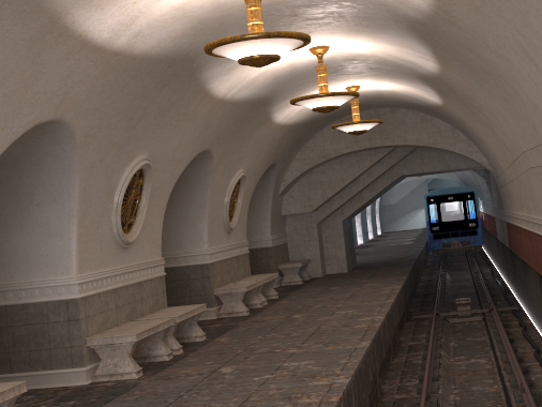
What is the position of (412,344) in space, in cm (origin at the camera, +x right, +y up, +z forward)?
(271, -267, 1834)

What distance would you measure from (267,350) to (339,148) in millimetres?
11535

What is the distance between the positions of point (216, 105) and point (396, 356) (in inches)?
234

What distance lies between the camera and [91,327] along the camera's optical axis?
448 inches

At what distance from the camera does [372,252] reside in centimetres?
3541

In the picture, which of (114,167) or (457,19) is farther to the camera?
(114,167)

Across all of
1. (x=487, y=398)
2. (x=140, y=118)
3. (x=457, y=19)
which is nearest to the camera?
(x=457, y=19)

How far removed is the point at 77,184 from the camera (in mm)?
10842

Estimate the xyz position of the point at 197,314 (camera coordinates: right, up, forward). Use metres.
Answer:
(-1.05, -1.59, 13.94)

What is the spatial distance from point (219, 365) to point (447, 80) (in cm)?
581

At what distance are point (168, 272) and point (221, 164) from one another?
2149mm

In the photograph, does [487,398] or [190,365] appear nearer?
[190,365]

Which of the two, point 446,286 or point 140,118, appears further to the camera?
point 446,286

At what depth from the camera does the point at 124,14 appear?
8898mm

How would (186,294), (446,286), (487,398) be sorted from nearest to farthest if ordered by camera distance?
(487,398) → (186,294) → (446,286)

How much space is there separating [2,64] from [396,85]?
11.0 m

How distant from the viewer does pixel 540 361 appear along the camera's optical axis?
1464cm

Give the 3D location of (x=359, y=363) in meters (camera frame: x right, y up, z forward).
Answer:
(0.96, -1.72, 10.42)

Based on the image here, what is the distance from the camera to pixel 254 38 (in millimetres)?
8324

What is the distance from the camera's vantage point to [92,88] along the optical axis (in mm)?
9865

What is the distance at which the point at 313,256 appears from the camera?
81.7ft

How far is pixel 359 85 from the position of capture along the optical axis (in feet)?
59.7

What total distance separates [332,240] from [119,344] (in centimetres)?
1494
